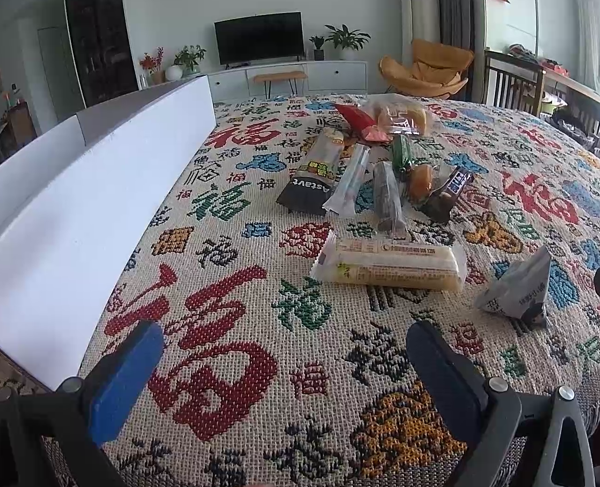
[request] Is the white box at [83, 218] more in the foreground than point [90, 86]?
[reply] Yes
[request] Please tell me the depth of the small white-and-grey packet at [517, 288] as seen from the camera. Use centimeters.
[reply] 13.9 centimeters
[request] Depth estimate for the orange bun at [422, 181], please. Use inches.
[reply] 10.1 inches
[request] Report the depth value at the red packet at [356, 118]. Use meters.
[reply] 0.389 meters
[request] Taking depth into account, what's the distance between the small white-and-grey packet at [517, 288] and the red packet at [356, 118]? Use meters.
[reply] 0.331 meters
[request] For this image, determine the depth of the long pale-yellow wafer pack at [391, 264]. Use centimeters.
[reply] 17.9 centimeters
